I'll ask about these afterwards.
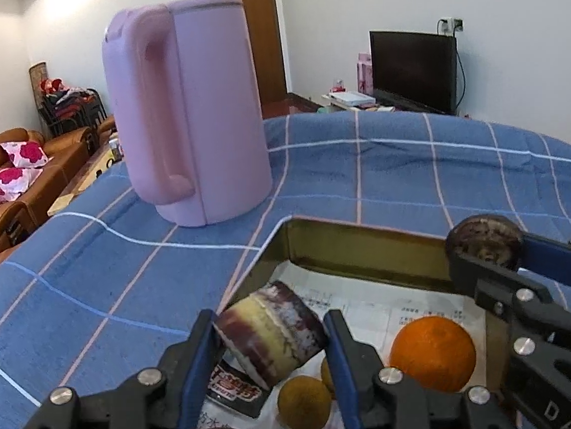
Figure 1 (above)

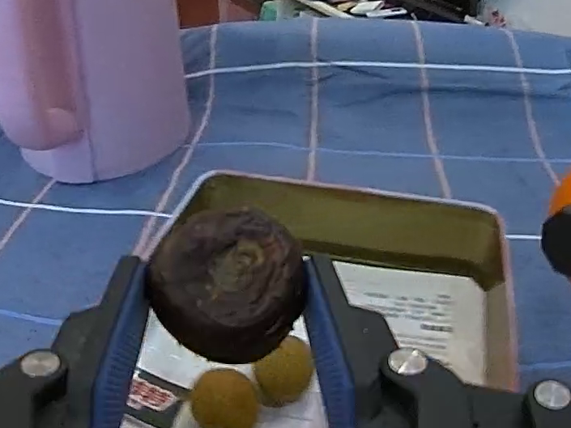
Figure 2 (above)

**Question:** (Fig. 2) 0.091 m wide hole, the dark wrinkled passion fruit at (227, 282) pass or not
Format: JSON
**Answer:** {"estimate": true}

